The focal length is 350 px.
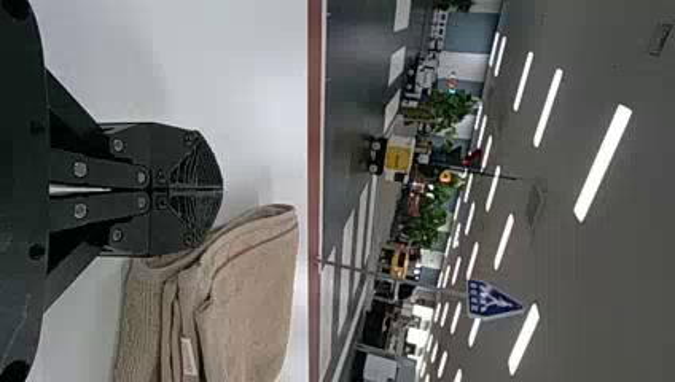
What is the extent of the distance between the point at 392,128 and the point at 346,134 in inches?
150.09

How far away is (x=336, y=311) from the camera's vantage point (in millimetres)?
5334

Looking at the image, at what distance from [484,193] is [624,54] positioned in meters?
6.096

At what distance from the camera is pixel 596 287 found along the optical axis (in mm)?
3227

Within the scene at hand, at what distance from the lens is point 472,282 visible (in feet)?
11.111

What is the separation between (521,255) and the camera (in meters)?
5.539

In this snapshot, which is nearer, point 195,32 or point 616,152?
point 195,32

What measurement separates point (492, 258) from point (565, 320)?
3.634m

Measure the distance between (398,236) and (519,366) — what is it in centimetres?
600.8

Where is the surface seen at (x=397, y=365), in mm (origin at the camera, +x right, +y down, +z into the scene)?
(1426, 4214, 8215)

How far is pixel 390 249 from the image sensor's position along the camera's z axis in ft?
29.156

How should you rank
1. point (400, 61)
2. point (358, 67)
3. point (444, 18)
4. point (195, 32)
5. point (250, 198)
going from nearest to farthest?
point (195, 32)
point (250, 198)
point (358, 67)
point (400, 61)
point (444, 18)

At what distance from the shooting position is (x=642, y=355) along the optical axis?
2504 millimetres

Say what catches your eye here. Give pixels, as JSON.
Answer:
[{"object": "towel", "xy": [247, 303]}]

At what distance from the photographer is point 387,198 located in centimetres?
877.4

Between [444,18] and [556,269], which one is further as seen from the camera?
[444,18]

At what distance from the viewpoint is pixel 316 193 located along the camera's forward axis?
3.383 metres

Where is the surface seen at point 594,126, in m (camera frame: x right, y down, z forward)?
(2.896, -0.711, 3.848)
